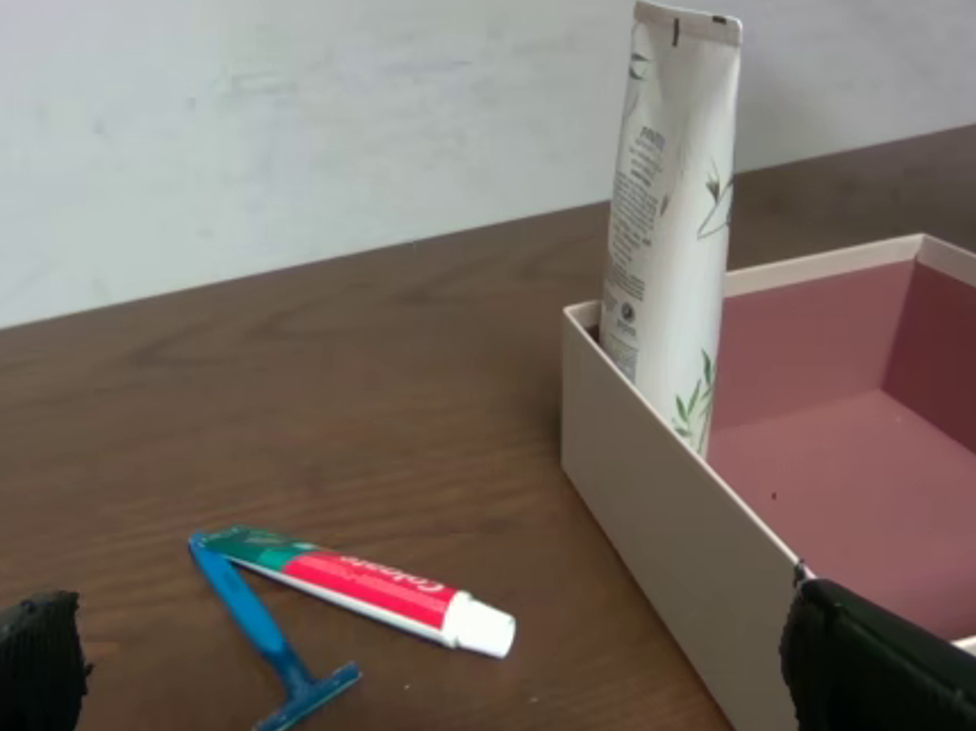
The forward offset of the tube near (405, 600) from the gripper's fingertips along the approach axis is 14.8cm.
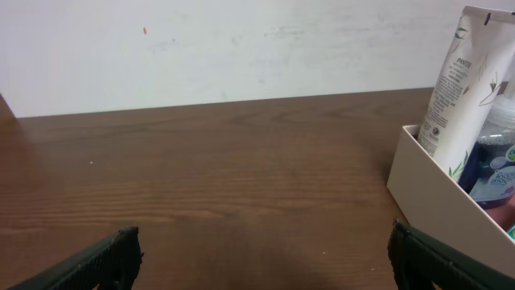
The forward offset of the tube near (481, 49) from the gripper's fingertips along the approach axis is 15.1cm.
